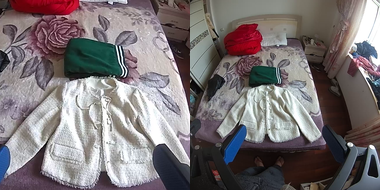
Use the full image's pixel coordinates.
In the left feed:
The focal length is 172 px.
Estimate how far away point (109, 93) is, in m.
0.794
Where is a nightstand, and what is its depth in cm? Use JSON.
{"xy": [172, 16], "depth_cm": 134.6}
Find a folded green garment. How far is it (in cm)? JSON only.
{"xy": [93, 58], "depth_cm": 86.6}
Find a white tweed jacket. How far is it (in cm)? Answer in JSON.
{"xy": [96, 128], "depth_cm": 71.5}
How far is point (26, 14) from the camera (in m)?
1.250
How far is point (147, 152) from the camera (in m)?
0.636
